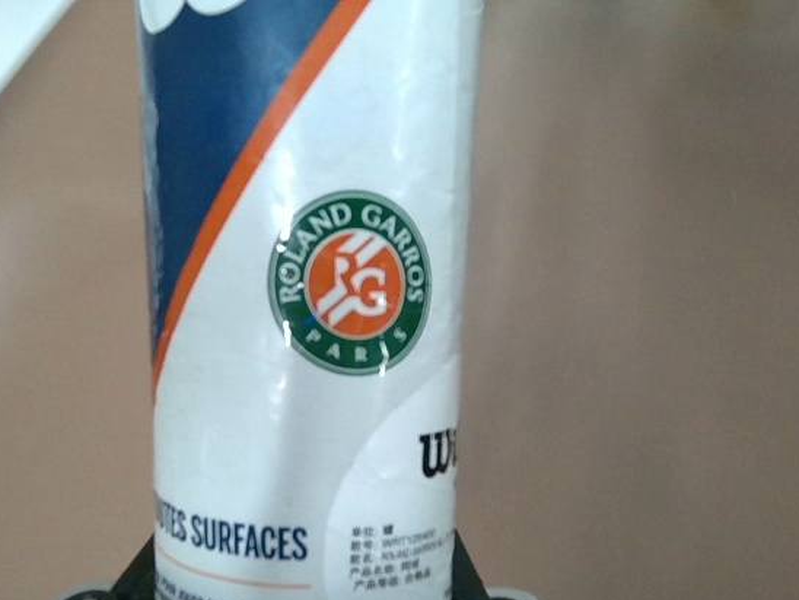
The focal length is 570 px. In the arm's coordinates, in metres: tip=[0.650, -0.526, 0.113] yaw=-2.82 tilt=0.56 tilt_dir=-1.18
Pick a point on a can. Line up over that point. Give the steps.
Can: pixel (308, 123)
Spot straight below the gripper: (308, 570)
Gap right in the picture ≈ 0.012 m
Gap up in the picture ≈ 0.057 m
Picture right, in the arm's axes = (cos(yaw), sin(yaw)) = (cos(-2.82), sin(-2.82)) = (-0.949, -0.316)
Picture up, in the arm's axes = (-sin(yaw), cos(yaw)) = (0.316, -0.949)
Move = gap right × picture right + gap up × picture up = 0.012 × (-0.949, -0.316) + 0.057 × (0.316, -0.949) = (0.007, -0.058) m
New position = tip + move = (0.650, -0.526) + (0.007, -0.058) = (0.657, -0.584) m
Distance to move = √(0.007² + (-0.058)²) = 0.058 m
Already lined up (within 0.02 m)? 0.058 ≥ 0.02, so no
